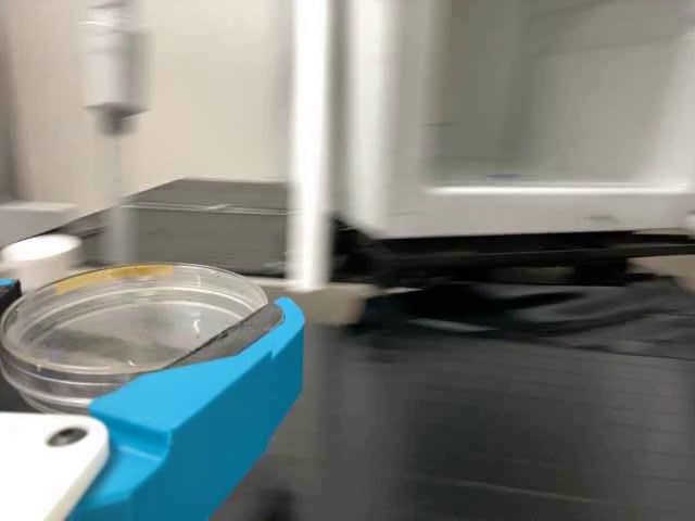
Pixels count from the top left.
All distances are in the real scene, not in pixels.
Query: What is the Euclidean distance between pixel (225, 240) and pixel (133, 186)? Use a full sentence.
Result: Pixel (225, 240) and pixel (133, 186) sit about 80.6 centimeters from each other.
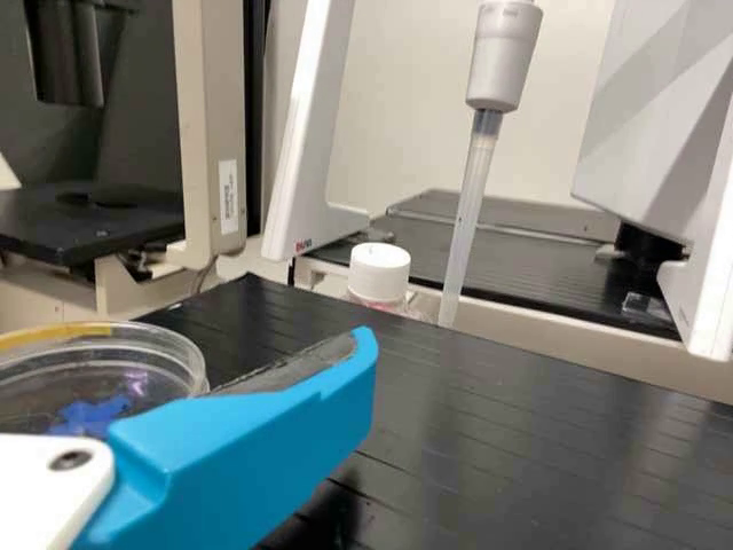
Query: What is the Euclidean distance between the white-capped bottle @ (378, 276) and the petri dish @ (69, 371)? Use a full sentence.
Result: The white-capped bottle @ (378, 276) and the petri dish @ (69, 371) sit about 17.7 centimeters from each other.
